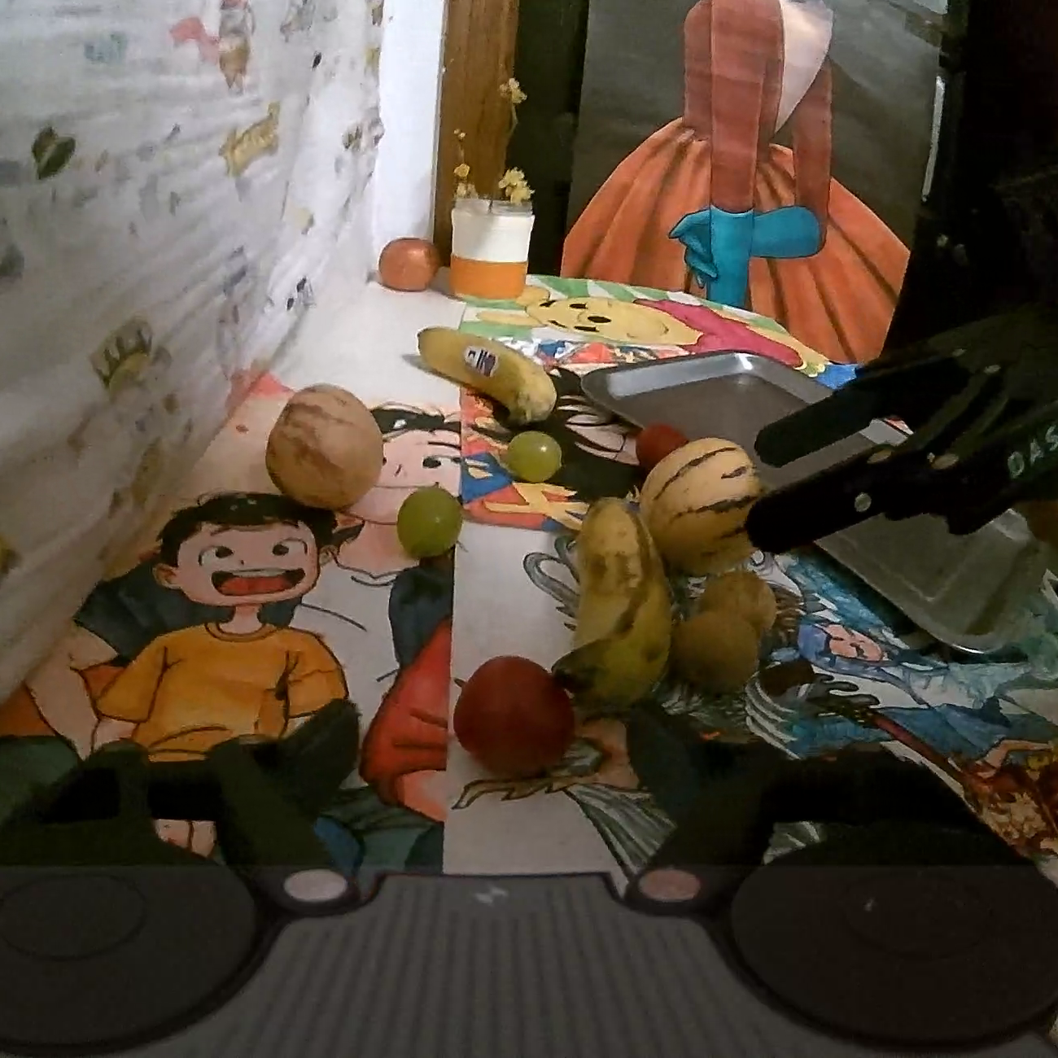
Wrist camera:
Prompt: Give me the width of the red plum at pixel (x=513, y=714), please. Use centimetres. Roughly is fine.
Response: 3

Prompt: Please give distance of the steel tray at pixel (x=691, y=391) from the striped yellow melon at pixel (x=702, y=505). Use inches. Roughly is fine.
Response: 9

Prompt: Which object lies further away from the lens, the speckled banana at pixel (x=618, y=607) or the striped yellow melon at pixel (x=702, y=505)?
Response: striped yellow melon

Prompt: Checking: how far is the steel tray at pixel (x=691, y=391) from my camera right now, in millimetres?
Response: 404

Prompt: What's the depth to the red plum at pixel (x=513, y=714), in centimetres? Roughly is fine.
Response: 15

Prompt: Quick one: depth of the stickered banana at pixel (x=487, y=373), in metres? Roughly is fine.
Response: 0.35

